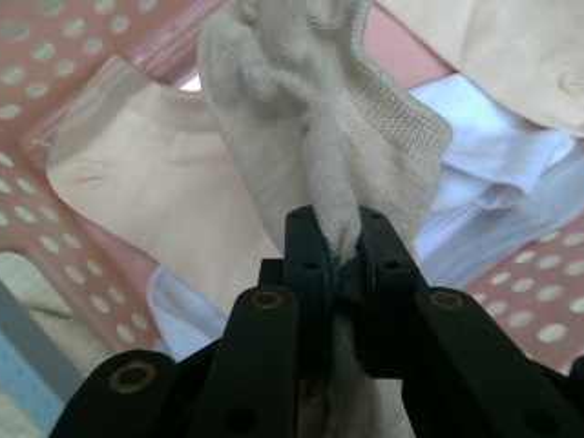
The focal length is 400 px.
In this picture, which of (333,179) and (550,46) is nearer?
(333,179)

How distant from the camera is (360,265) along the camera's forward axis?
0.294ft

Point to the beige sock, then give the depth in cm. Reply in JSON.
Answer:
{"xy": [327, 128], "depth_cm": 9.7}

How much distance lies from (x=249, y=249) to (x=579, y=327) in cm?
12.7

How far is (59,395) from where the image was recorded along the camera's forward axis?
0.368 ft

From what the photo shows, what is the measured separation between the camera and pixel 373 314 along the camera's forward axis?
0.078 m

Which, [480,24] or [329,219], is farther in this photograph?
[480,24]

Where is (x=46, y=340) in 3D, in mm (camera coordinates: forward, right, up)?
(120, -74, -37)

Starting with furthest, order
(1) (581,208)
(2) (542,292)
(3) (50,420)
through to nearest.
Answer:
(1) (581,208) > (2) (542,292) > (3) (50,420)

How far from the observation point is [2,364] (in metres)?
0.111

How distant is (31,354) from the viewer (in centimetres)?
11.3

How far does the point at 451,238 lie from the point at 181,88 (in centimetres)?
14.9

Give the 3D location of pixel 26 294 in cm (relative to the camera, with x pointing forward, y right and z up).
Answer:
(19.3, -12.9, -3.7)

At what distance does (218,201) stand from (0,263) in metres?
0.111

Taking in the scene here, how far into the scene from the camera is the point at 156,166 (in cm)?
18.7

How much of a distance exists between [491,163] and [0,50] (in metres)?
0.193

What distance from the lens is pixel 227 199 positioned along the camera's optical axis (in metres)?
0.184

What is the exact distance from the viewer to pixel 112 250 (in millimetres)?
188
